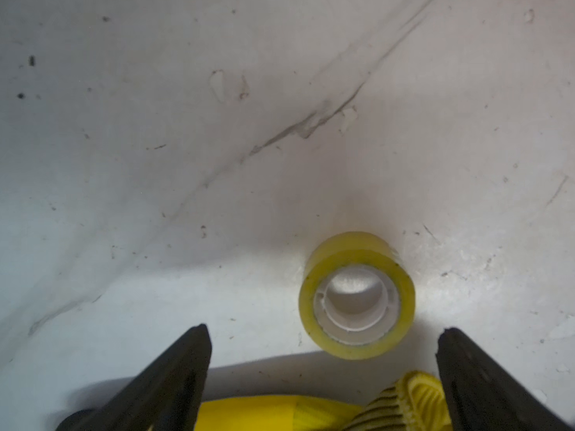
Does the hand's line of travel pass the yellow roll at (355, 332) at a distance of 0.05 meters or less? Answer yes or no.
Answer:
yes
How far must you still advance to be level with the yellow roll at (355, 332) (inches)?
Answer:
0.7
